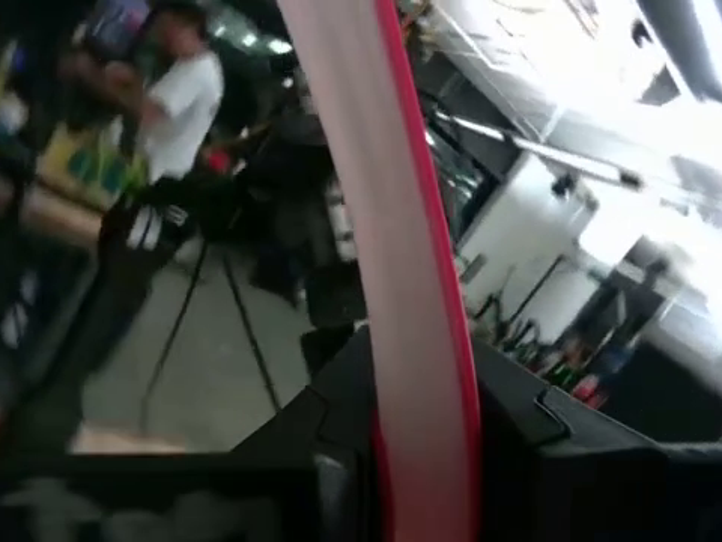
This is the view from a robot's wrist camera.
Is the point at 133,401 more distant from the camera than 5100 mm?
No.
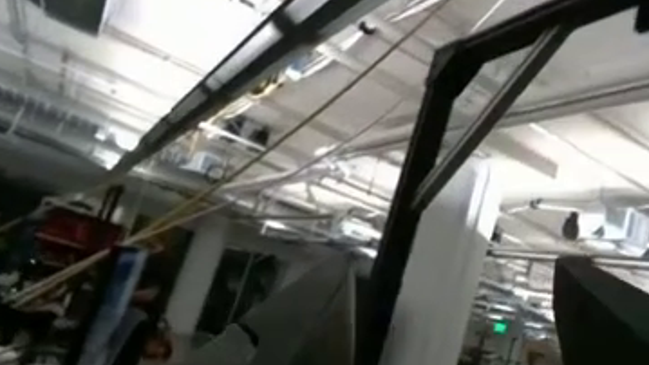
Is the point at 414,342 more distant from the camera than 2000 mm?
Yes.
